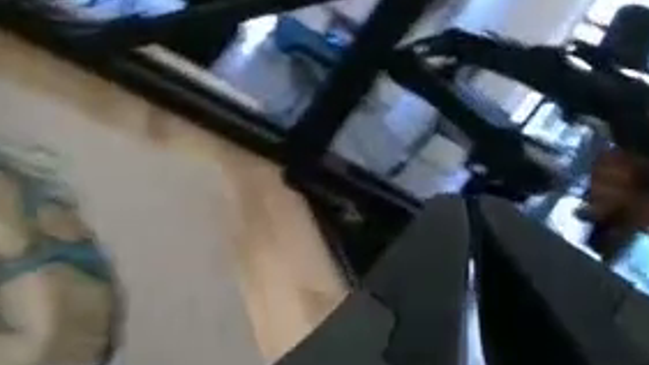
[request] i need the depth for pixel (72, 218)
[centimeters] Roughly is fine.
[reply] Roughly 41cm from the viewpoint.
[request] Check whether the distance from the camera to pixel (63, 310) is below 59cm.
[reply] yep
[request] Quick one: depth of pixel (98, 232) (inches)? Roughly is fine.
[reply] Estimated at 18in.
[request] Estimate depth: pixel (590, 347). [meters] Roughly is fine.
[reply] 0.06m.
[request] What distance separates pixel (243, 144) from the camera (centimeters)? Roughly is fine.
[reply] Approximately 75cm.
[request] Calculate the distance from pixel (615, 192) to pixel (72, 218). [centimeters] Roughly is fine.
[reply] Somewhere around 44cm.
